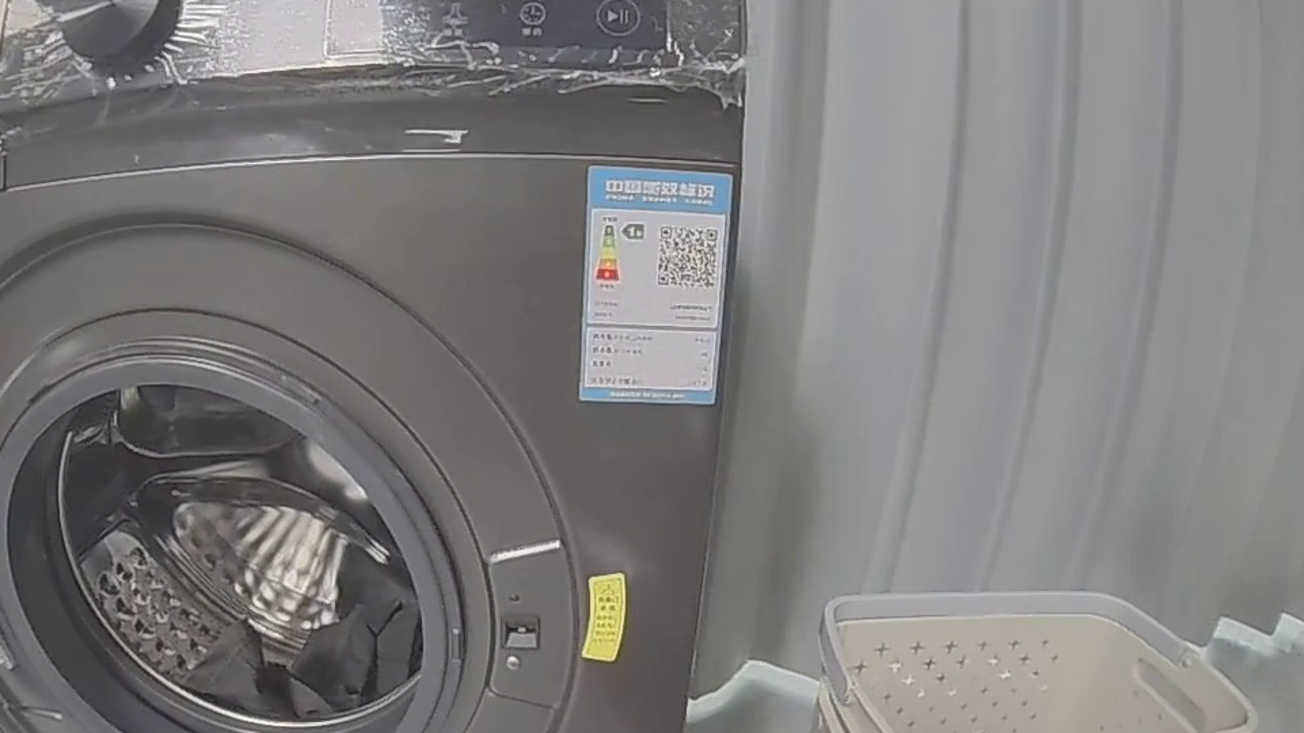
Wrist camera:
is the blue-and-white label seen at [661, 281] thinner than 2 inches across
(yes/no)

no

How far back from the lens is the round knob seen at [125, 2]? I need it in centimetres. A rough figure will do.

From the viewpoint of this photo, the round knob seen at [125, 2] is 26 centimetres away.

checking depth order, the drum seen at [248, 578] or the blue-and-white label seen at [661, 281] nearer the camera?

The nearer to the camera, of the drum seen at [248, 578] and the blue-and-white label seen at [661, 281], is the blue-and-white label.

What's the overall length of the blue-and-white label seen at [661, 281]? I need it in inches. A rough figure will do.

The maximum extent of the blue-and-white label seen at [661, 281] is roughly 4 inches.

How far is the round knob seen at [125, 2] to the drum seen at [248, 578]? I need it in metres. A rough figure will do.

In the real scene, the round knob seen at [125, 2] and the drum seen at [248, 578] are separated by 0.58 metres, point to point.

